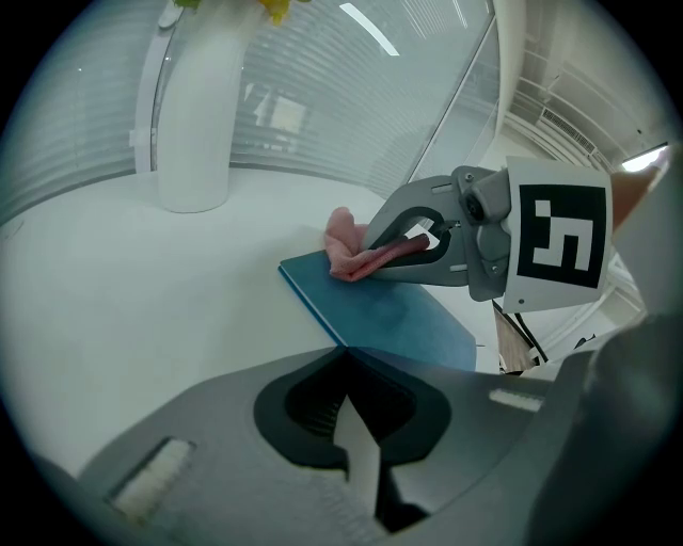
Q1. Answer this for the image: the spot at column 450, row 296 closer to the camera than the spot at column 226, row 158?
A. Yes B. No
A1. B

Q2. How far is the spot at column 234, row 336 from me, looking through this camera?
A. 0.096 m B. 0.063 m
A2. A

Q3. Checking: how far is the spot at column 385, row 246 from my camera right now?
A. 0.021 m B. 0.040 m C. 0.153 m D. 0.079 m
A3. C

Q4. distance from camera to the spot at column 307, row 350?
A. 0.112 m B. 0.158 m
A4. A

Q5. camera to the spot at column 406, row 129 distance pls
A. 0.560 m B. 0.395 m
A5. A

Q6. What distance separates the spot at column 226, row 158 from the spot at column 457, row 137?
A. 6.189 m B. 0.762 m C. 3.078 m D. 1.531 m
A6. D

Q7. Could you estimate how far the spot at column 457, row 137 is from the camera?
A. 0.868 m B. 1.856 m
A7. A

